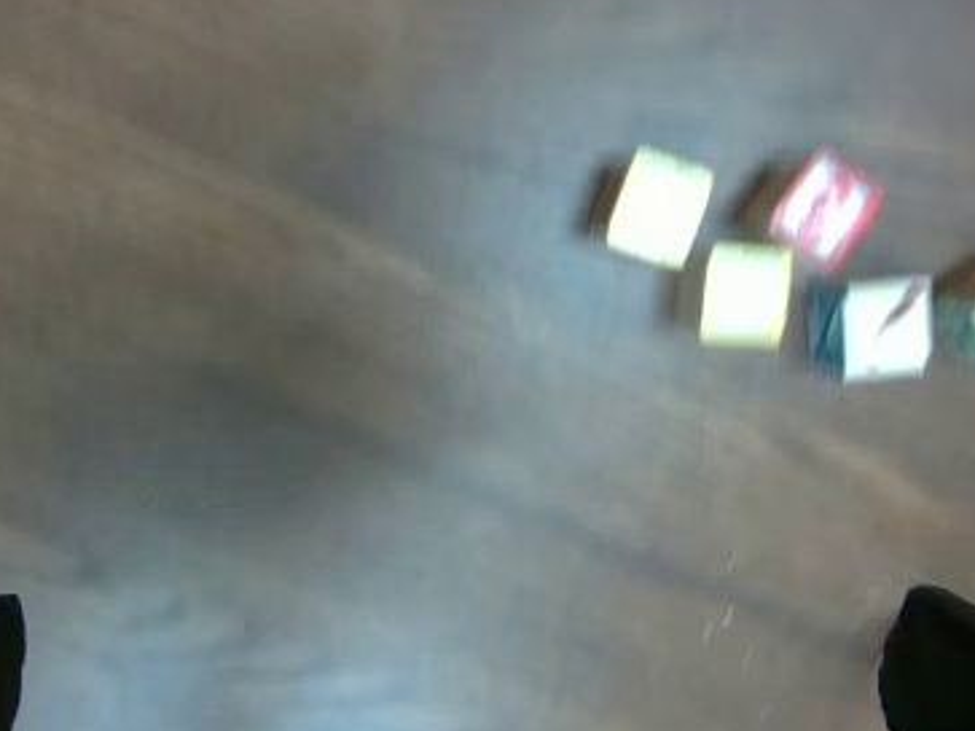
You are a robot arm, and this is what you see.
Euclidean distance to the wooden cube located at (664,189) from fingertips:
9 in.
